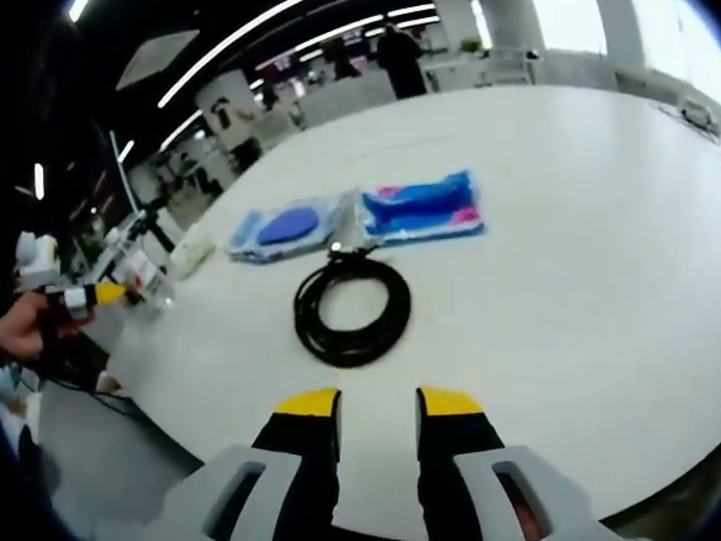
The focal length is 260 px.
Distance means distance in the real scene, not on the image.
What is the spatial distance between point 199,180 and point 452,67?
4.324 meters

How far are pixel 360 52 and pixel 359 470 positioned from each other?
11.977 ft

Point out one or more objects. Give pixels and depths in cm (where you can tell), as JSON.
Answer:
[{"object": "coiled black cable", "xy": [353, 307]}, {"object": "water bottle", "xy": [139, 275]}, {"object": "counter", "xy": [603, 231]}, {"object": "paper cup", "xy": [190, 254], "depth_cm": 40.7}]

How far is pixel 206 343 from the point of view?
0.270 m

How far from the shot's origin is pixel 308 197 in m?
0.410

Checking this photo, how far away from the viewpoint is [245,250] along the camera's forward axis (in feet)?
1.184

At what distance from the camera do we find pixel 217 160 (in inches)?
138.29

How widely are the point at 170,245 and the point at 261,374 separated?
716 millimetres

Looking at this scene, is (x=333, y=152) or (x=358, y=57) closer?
(x=333, y=152)

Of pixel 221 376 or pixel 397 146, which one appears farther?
pixel 397 146

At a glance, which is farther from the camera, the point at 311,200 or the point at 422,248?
the point at 311,200

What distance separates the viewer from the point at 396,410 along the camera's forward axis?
0.154 m

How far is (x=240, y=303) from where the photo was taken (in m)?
0.298

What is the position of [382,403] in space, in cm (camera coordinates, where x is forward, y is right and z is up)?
(16.0, 1.4, -9.0)

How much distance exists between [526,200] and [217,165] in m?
4.485

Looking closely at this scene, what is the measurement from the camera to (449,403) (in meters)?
0.085

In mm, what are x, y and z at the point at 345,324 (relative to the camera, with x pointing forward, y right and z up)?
(221, -13, -46)

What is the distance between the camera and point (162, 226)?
5.090 feet
